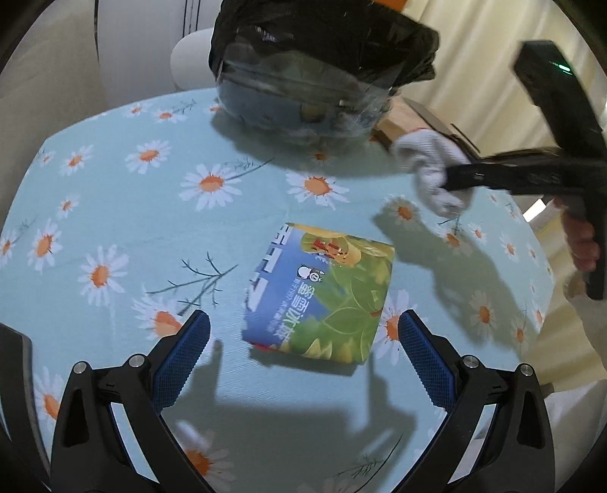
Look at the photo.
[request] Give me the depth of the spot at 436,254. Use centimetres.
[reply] 22.3 cm.
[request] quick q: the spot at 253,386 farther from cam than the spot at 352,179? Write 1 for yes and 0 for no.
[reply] 0
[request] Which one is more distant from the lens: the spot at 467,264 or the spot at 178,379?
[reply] The spot at 467,264.
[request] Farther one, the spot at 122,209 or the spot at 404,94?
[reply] The spot at 404,94.
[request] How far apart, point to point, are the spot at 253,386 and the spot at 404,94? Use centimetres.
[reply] 125.0 cm.
